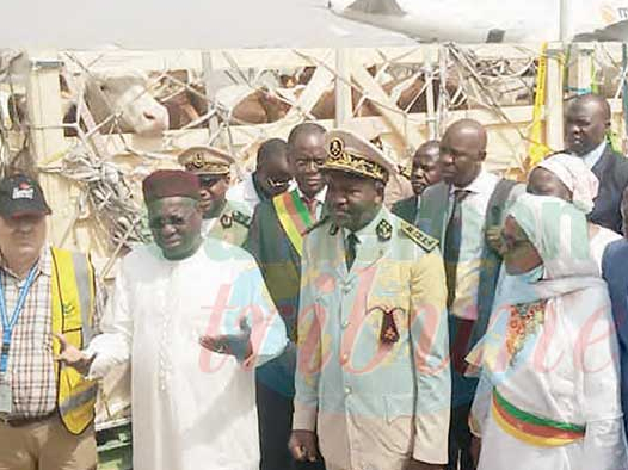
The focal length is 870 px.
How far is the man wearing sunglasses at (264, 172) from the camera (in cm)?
374.8
